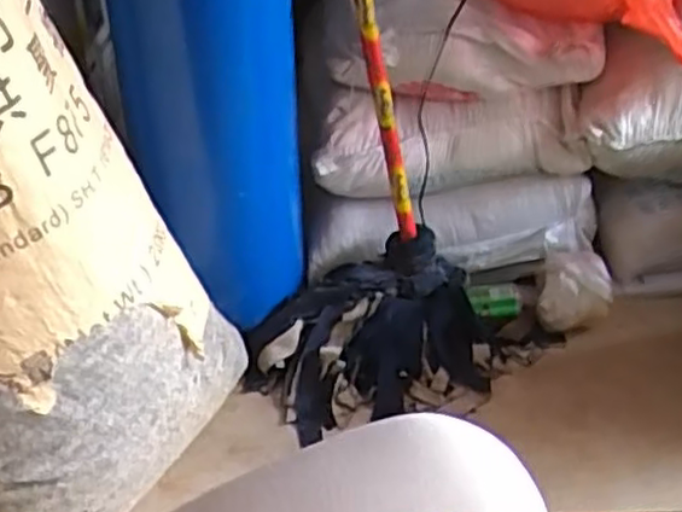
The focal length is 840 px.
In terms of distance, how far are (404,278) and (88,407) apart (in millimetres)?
523

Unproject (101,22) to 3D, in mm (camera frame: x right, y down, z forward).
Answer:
(-356, -349, 1276)

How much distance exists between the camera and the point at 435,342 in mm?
1202

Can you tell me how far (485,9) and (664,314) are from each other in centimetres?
55.0

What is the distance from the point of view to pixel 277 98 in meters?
1.33

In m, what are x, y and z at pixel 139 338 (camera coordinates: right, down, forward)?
(-0.205, 0.084, 0.867)

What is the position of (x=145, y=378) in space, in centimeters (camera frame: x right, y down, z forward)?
(-20.3, 12.7, 88.4)

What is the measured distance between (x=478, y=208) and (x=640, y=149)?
25.5 cm

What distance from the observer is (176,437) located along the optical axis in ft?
3.11

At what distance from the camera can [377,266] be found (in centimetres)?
121.5

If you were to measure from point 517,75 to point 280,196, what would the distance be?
1.471 ft

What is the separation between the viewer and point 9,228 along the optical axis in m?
0.73

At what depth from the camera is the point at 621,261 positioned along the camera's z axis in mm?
1324

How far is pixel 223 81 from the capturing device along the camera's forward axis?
1309 millimetres

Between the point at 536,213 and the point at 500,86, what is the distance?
20.6 cm

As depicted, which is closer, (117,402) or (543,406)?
(117,402)

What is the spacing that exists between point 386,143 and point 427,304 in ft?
0.79

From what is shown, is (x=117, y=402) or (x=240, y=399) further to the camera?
(x=240, y=399)

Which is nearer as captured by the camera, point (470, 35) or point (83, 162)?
point (83, 162)

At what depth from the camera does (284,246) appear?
144.0cm

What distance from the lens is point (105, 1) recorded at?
1248mm

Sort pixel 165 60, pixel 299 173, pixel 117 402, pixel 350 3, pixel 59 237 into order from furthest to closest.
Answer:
pixel 299 173, pixel 165 60, pixel 350 3, pixel 117 402, pixel 59 237

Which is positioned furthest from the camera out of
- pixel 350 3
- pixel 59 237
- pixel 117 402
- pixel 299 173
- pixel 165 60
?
pixel 299 173
